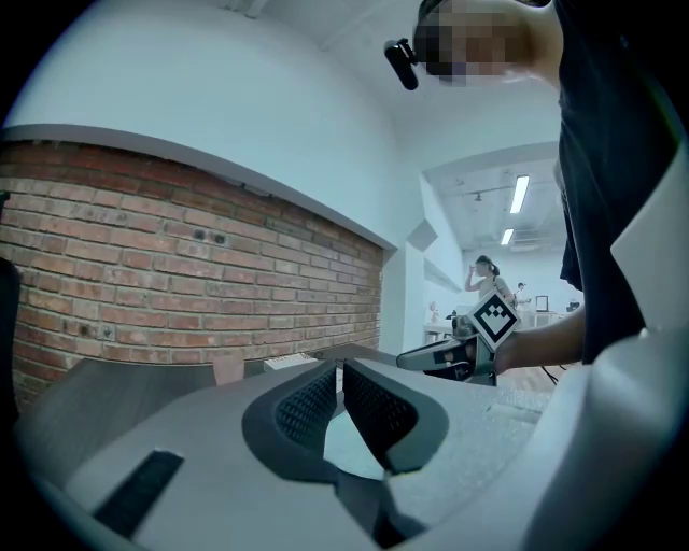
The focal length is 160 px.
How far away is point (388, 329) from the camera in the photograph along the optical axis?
1.162 meters

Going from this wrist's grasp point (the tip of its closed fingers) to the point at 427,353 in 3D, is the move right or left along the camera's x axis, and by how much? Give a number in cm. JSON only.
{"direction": "right", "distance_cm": 11.9}

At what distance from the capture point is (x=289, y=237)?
0.700 metres

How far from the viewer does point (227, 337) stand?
49.7 cm

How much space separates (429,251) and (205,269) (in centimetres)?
196.6

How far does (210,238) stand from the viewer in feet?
1.539

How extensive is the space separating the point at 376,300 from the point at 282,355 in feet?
2.500

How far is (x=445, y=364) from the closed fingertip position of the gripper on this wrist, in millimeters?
185

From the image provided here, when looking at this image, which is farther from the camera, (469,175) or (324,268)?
(469,175)

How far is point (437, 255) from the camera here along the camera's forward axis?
204.5cm

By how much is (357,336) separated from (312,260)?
1.884ft

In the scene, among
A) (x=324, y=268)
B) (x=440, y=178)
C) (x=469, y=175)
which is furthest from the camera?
(x=469, y=175)

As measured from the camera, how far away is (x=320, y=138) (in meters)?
0.656

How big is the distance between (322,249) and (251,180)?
459 mm

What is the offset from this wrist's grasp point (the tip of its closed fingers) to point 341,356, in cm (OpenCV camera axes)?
(-1.6, 32.1, 60.4)

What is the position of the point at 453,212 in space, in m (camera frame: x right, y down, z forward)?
(2.401, -1.409, 3.011)

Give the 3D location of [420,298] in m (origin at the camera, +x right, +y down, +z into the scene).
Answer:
(0.659, 0.187, 1.313)

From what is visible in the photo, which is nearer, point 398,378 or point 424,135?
point 398,378

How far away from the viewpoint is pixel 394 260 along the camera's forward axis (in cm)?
119.9

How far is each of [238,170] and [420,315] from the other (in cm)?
150.9

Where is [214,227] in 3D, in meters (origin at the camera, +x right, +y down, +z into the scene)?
(-0.460, -0.177, 0.478)

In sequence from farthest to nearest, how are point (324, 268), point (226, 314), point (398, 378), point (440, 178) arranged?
point (440, 178)
point (324, 268)
point (226, 314)
point (398, 378)

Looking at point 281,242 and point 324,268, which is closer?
point 281,242

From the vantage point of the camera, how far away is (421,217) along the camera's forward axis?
1.072m

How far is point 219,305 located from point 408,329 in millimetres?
1163

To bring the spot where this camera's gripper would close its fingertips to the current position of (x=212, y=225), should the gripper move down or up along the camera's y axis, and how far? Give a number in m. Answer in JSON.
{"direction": "up", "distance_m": 0.238}

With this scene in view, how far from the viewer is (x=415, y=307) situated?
1.222 metres
